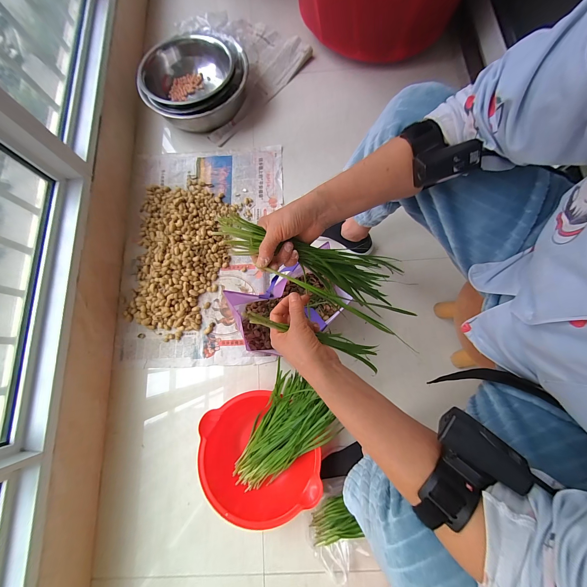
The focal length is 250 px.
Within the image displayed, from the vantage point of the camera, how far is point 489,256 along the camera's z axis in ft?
1.347

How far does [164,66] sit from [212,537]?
1.493 meters

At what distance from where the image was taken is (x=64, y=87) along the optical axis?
0.825 metres

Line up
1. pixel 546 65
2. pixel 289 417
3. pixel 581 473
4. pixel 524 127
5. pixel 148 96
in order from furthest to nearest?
pixel 148 96, pixel 289 417, pixel 581 473, pixel 524 127, pixel 546 65

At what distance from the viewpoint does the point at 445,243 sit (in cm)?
44.4

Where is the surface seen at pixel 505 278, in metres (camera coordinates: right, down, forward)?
(0.313, -0.023, 0.372)

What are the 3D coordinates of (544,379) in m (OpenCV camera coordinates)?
(0.266, 0.092, 0.267)

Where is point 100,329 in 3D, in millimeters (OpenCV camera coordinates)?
(-568, 106, 741)

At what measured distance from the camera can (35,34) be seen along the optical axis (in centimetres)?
73.8

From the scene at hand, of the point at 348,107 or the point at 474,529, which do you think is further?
the point at 348,107

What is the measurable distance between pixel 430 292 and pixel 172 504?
38.51 inches

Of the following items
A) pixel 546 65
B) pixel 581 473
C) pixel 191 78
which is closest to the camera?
pixel 546 65

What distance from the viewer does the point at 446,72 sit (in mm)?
992

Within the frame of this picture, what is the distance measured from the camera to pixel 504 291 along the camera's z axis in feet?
1.177

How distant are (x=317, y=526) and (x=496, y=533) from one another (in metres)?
0.615

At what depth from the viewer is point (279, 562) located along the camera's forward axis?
0.649 metres

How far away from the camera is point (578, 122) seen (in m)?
0.212

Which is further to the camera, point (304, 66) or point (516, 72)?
point (304, 66)

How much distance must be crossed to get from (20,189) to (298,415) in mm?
912

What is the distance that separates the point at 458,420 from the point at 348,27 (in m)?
1.157

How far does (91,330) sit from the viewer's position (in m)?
0.722

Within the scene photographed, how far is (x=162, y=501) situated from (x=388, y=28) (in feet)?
5.339
